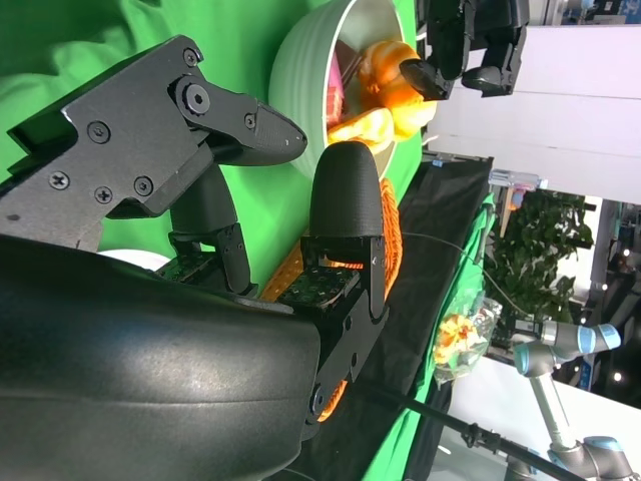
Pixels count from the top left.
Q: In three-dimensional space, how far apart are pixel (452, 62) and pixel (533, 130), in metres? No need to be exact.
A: 2.52 m
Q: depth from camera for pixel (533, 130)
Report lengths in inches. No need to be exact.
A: 98 in
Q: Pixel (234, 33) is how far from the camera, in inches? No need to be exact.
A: 13 in
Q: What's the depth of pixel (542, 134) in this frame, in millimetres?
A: 2467 mm
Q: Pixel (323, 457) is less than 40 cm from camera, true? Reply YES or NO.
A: NO
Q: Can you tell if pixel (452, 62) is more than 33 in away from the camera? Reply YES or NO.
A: NO
